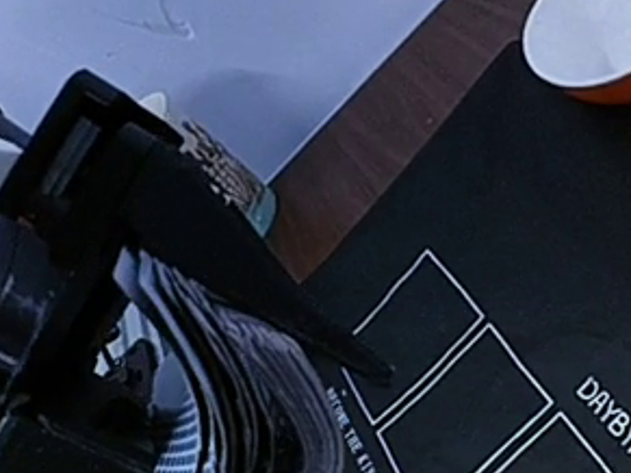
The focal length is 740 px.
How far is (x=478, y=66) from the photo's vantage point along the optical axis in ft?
1.810

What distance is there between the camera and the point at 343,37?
0.695 metres

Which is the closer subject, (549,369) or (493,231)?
(549,369)

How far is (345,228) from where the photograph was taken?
0.563 m

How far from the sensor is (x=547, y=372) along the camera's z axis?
37.5 centimetres

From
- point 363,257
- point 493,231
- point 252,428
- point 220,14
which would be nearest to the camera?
point 252,428

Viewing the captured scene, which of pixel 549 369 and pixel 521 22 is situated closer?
pixel 549 369

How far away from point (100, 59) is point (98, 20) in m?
0.037

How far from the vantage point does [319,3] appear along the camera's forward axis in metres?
0.668

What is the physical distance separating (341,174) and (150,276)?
45.5 centimetres

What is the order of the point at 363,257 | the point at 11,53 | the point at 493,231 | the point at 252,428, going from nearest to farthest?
the point at 252,428 → the point at 493,231 → the point at 363,257 → the point at 11,53

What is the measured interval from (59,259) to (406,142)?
1.421 ft

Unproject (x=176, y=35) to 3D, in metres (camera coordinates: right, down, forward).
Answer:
(-0.127, -0.181, 0.644)

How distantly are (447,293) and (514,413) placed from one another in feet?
0.326

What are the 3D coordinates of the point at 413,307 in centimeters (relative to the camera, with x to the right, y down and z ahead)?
(6.2, 4.5, 46.8)

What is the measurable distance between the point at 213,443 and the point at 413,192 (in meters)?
0.399

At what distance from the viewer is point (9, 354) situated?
0.089 metres

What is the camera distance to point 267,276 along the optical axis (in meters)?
0.169

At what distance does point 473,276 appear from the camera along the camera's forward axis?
17.44 inches

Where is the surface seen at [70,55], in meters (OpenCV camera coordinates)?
(-0.221, -0.160, 0.624)

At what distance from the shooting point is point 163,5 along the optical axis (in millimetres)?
626

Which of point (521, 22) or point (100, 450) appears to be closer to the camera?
point (100, 450)

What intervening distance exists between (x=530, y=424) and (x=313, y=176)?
32.2 centimetres
